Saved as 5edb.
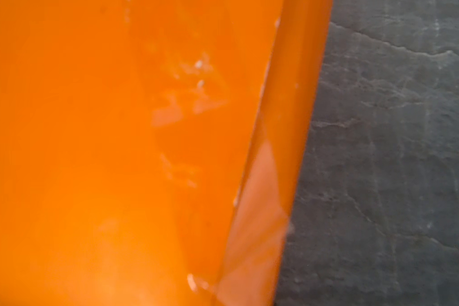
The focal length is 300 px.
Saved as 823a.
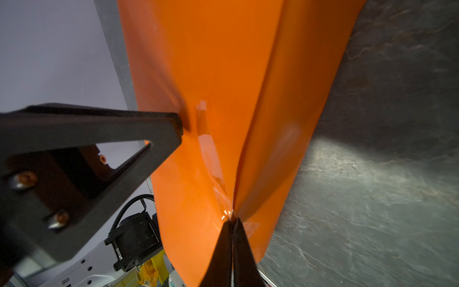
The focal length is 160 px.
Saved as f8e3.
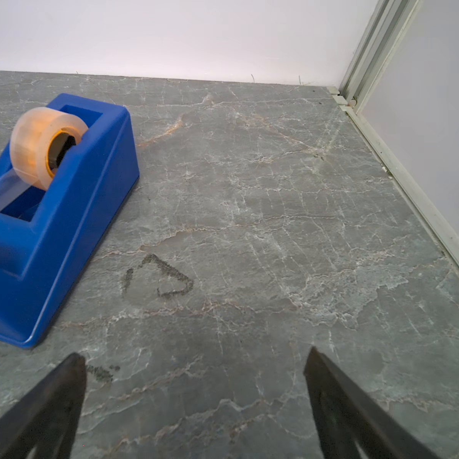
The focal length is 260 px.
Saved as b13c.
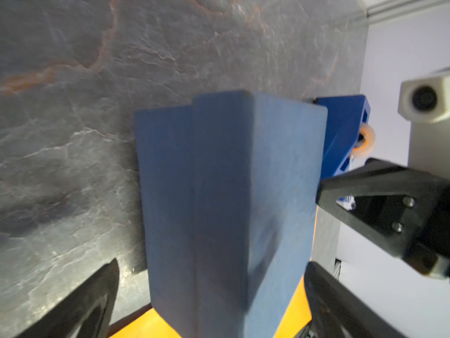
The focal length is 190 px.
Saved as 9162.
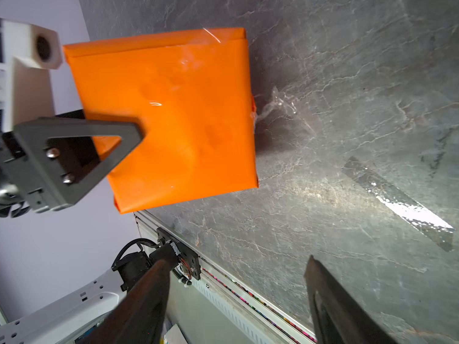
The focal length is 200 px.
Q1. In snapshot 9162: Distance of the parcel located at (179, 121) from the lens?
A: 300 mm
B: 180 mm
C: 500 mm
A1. B

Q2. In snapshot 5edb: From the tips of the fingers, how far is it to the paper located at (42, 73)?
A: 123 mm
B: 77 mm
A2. B

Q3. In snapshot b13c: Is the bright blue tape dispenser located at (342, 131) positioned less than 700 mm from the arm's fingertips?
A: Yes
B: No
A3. A

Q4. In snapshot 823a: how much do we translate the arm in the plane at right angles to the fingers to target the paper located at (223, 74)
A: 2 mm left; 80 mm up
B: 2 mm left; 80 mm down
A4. A

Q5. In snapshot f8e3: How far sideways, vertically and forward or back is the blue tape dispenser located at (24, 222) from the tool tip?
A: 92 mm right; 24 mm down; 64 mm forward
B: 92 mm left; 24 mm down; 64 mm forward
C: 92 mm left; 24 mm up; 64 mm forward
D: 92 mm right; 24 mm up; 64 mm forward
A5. C

